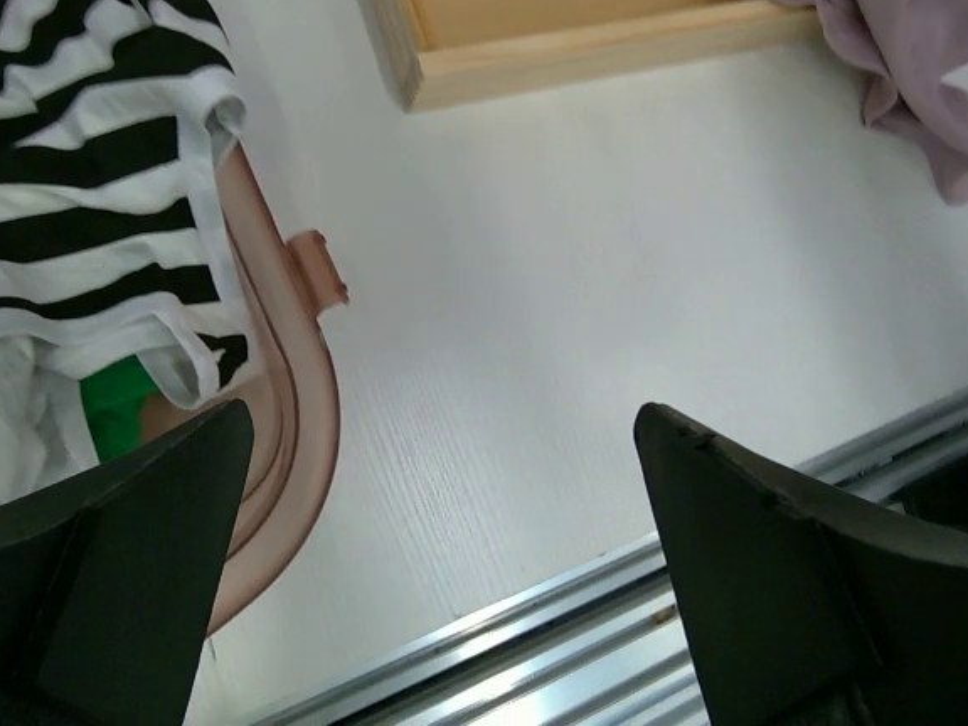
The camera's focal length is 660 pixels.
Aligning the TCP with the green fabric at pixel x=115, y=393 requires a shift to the left.
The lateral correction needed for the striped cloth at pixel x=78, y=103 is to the left.
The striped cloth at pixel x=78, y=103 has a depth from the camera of 268 millimeters.
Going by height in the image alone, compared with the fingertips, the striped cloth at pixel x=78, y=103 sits higher.
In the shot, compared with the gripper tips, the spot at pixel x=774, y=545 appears lower.
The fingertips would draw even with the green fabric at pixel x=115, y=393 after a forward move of 93 millimeters.
